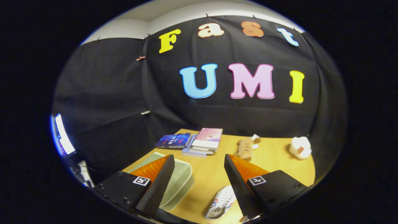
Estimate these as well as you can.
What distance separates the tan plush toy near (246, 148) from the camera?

553 mm

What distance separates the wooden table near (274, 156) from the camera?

478 mm

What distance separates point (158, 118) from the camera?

1191 mm

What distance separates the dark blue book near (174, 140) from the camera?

751 mm

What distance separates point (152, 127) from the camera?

1173 mm

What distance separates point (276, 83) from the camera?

615 mm

